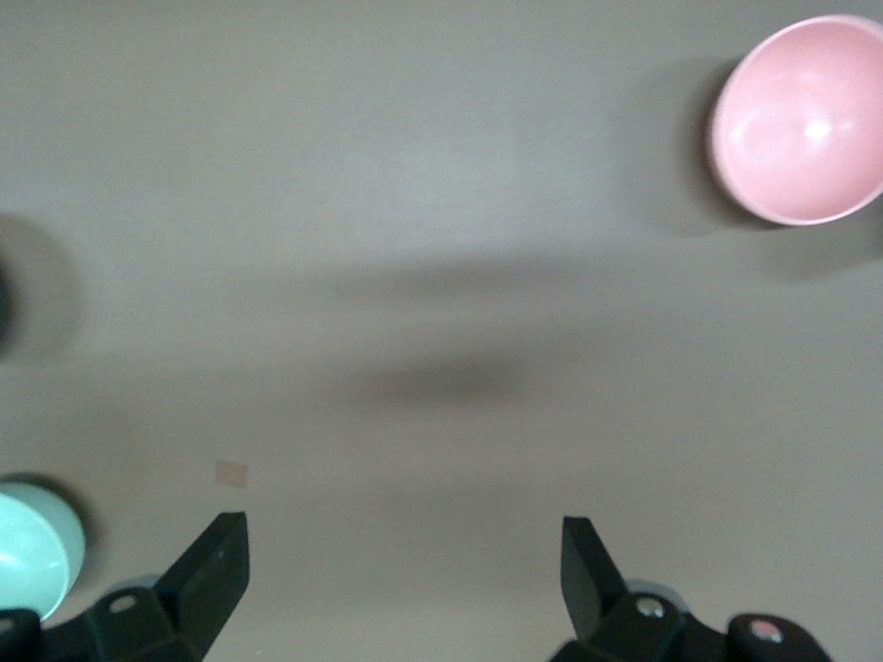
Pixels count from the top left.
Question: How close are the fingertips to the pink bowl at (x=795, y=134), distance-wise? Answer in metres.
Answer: 0.428 meters

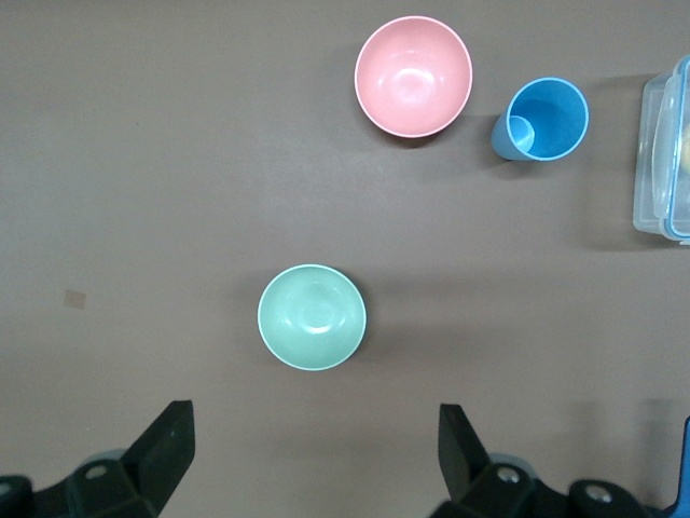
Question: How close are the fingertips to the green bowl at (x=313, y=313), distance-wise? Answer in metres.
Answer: 0.407 meters

